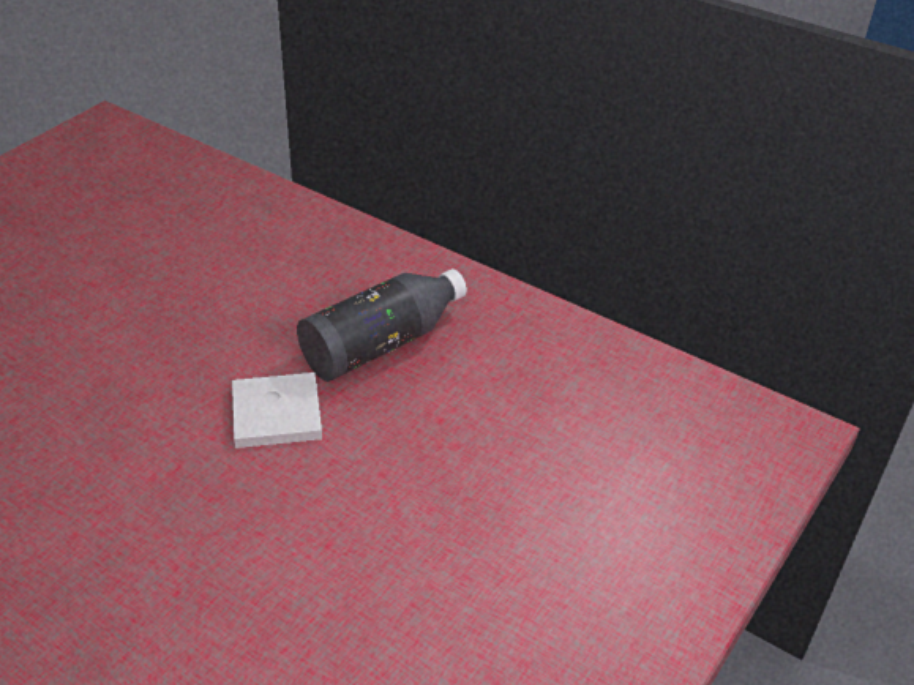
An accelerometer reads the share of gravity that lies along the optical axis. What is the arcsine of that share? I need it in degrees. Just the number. 41
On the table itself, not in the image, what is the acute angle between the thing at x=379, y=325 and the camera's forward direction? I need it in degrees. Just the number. 50
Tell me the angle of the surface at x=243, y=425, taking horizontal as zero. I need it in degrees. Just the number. 0
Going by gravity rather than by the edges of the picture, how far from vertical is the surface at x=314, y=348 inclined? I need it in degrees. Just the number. 0
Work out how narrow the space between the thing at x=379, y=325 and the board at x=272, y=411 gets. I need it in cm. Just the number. 0.6
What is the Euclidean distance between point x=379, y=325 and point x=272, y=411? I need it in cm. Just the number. 12.7
